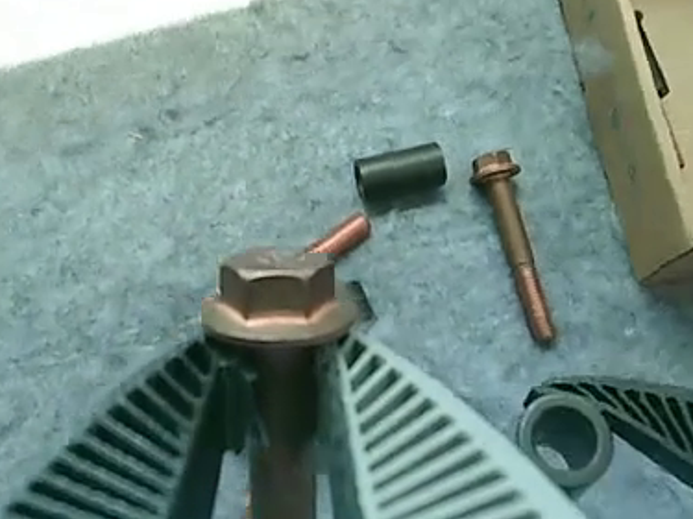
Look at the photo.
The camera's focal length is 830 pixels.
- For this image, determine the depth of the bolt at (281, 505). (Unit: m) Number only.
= 0.117
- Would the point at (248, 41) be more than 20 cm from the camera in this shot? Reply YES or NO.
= YES.
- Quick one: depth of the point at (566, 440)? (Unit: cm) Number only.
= 17.7
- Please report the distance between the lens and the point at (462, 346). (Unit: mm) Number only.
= 324
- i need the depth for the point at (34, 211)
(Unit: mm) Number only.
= 334
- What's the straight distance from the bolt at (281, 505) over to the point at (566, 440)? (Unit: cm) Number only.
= 8.1
